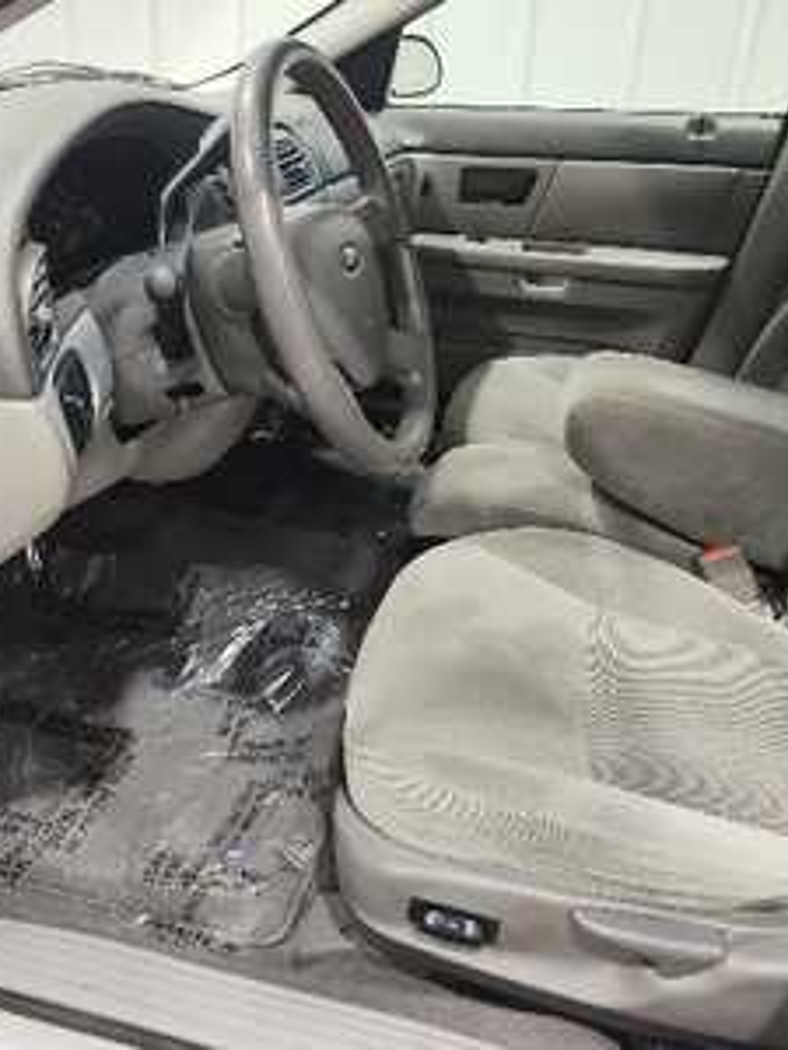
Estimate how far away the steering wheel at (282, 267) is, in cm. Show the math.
Endpoints: (269, 43), (394, 481)
Physical size ~ 41.4 cm
Size in the image = sqrt((394 - 269)**2 + (481 - 43)**2) = 455 px
Focal length ~ 930 px
Distance from the camera = focal length * physical size / size in the image = 930 * 41.4 / 455 = 84.6 cm
